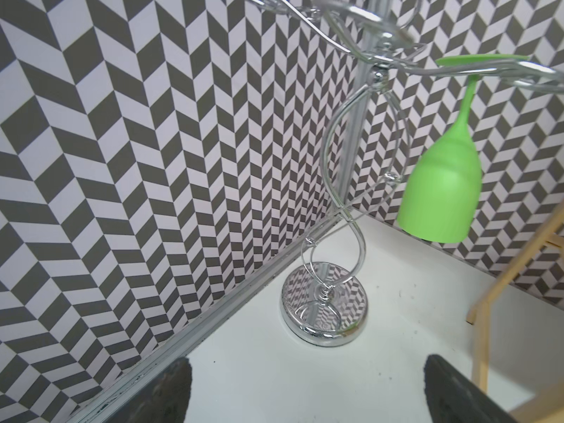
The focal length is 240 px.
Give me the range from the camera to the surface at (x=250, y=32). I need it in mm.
305 millimetres, roughly.
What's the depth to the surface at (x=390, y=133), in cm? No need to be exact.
Its depth is about 53 centimetres.
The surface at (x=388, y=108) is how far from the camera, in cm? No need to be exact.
Roughly 51 centimetres.
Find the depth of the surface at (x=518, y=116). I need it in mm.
Close to 379 millimetres.
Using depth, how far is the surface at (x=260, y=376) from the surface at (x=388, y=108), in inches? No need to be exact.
Looks like 21 inches.
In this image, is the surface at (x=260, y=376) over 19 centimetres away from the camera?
yes
